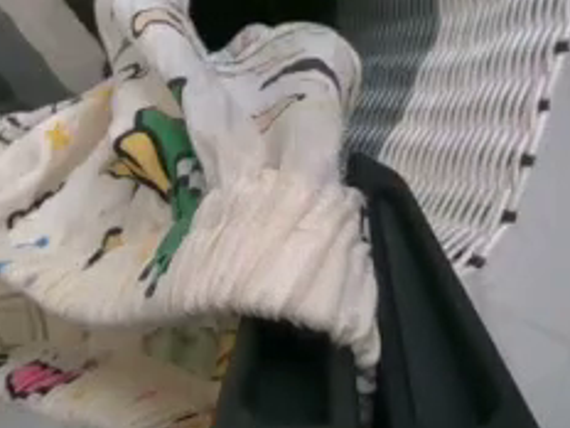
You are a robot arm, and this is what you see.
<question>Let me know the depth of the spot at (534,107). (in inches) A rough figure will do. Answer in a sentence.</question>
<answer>The spot at (534,107) has a depth from the camera of 18 in.</answer>
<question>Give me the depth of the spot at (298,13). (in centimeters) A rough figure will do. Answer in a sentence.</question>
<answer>The range from the camera to the spot at (298,13) is 74 cm.</answer>
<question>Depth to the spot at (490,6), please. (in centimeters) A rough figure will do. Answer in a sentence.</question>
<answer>Measured from the camera, the spot at (490,6) is 54 cm away.</answer>
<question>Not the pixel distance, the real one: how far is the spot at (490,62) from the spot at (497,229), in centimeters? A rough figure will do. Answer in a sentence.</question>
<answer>The Euclidean distance from the spot at (490,62) to the spot at (497,229) measures 12 cm.</answer>
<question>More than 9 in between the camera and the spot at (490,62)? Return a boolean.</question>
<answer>True</answer>
